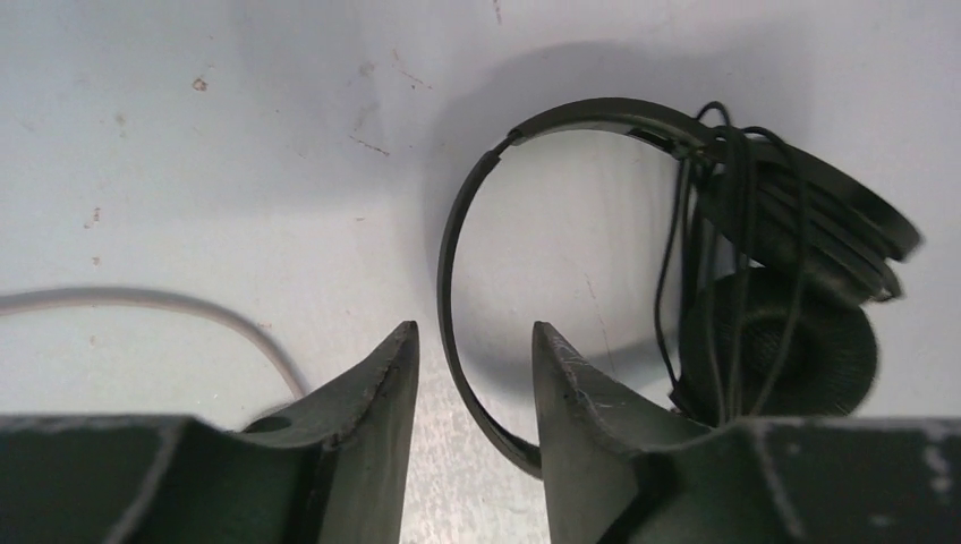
Input: Quick question: does the earcup at (822, 385) need to move left to line up with the motionless gripper?
Output: Yep.
Input: Which sideways direction should the gripper take to line up with the thin black on-ear headphones at (775, 337)?
Output: Right.
